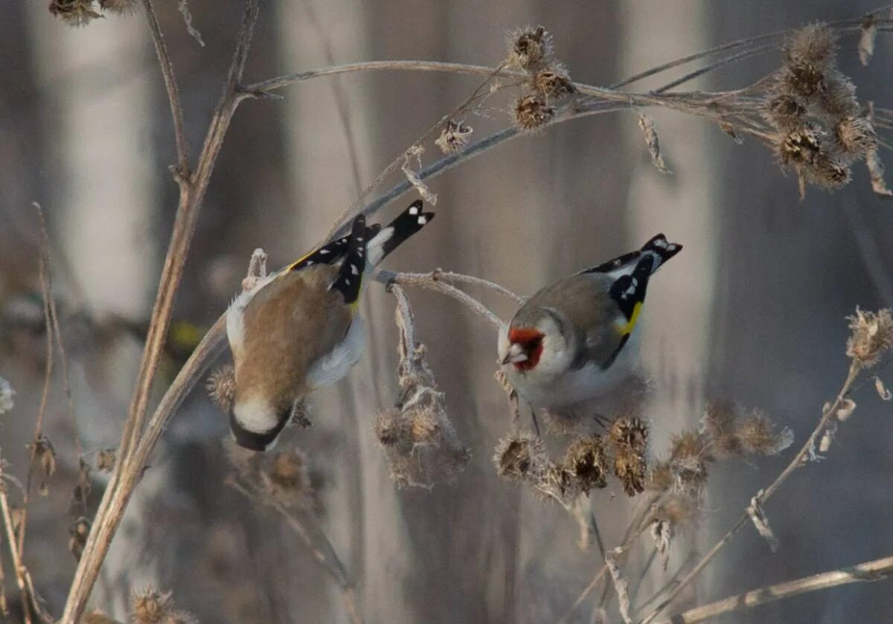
The depth of the perched goldfinch near [304, 326] is 18 inches.
Between the perched goldfinch near [304, 326] and the spot at pixel [679, 37], the distance is 7 inches.
The depth of the spot at pixel [213, 65] is 18 inches.
Looking through the camera, the spot at pixel [679, 37] is about 18 inches away.
